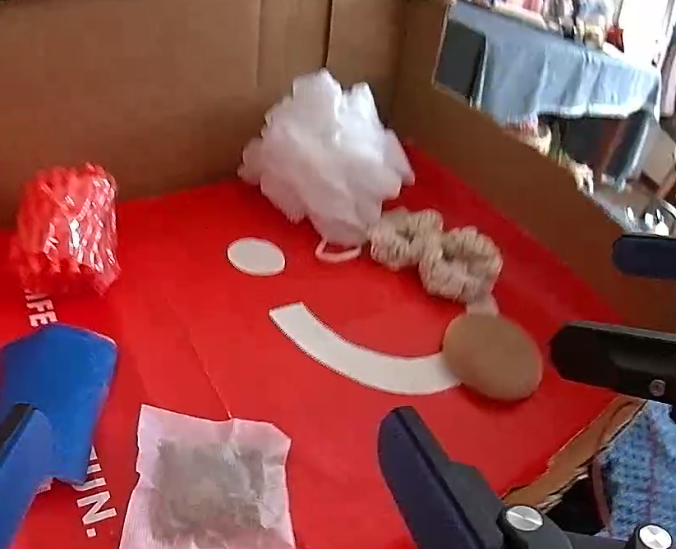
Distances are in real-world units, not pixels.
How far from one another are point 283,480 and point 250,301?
0.328ft

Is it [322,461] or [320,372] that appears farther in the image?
[320,372]

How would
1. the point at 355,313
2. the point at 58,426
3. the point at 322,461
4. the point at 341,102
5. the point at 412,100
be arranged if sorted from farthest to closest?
1. the point at 412,100
2. the point at 341,102
3. the point at 355,313
4. the point at 322,461
5. the point at 58,426

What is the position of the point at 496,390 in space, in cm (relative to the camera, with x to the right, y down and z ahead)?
(7.7, 5.3, 22.8)

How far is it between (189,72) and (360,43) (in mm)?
122

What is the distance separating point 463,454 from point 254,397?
0.094 m

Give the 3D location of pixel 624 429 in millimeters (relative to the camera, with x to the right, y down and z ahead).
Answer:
(123, 61, 179)

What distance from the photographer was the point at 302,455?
188 millimetres

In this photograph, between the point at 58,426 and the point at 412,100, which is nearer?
the point at 58,426

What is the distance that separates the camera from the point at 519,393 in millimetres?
230

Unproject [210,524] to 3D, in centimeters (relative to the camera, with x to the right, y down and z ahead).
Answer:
(-3.8, 8.3, 15.0)

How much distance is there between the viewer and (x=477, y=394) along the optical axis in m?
0.232

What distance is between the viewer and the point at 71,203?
0.665 ft

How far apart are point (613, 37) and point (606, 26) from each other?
0.250 ft

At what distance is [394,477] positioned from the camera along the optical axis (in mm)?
106

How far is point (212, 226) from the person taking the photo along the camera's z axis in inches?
11.32

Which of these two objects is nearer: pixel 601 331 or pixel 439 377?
pixel 601 331

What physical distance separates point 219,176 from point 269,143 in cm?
5.8

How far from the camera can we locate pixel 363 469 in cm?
19.0

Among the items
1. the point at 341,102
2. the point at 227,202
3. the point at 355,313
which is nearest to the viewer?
the point at 355,313

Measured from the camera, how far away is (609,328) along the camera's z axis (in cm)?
13.2

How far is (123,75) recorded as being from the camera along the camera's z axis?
0.241 m

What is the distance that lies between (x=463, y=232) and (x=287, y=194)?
10.3 centimetres
